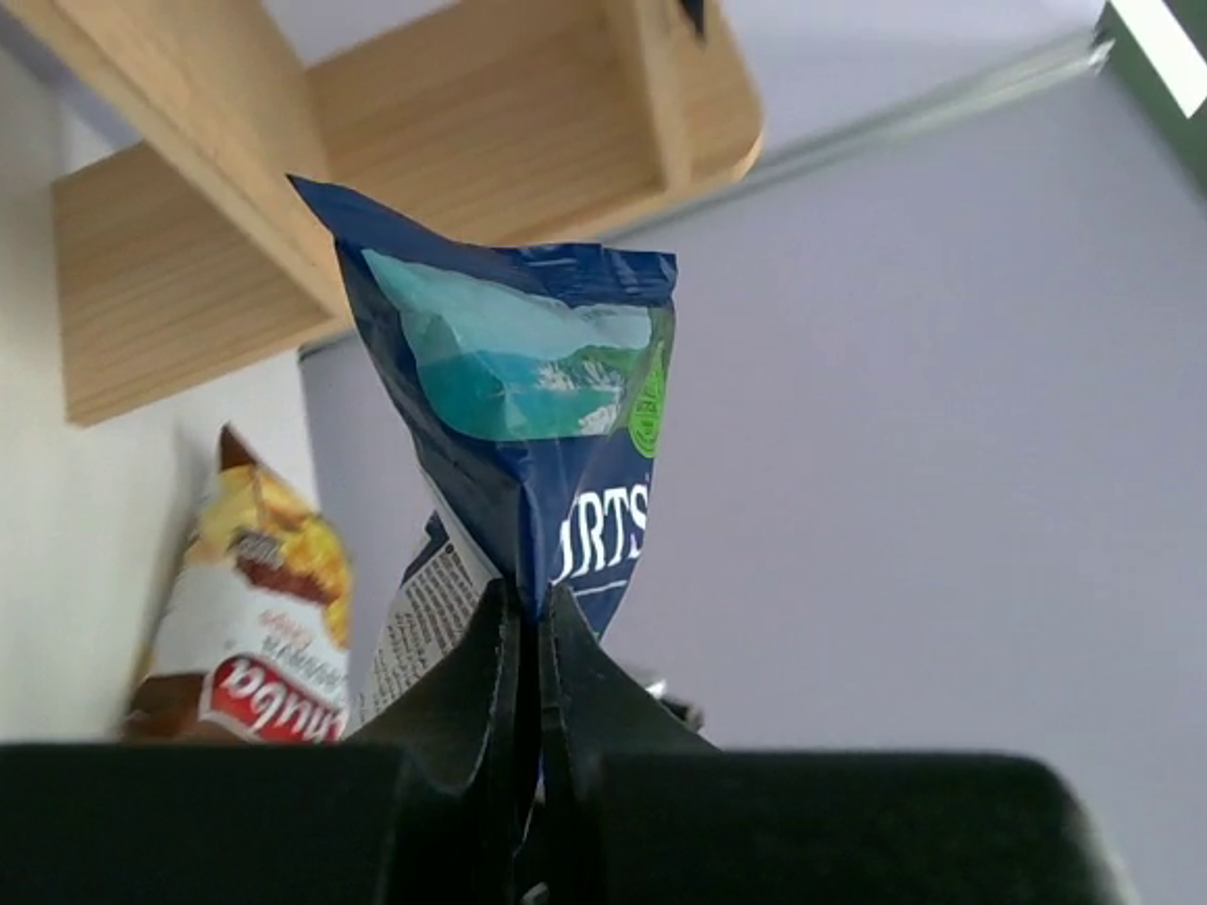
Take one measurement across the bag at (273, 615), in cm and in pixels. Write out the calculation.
Actual span: about 12.8 cm
Edge pixels: (175, 582), (349, 641)
Apparent span = sqrt((349 - 175)^2 + (641 - 582)^2) = 184 px
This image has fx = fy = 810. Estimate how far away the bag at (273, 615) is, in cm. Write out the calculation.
Depth = focal length * actual span / apparent span = 810 * 12.8 / 184 = 56.3 cm
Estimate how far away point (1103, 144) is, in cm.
83.0
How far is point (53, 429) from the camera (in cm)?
51.5
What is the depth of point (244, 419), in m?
0.763
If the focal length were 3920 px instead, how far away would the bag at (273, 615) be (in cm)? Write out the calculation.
Depth = focal length * actual span / apparent span = 3920 * 12.8 / 184 = 272.7 cm
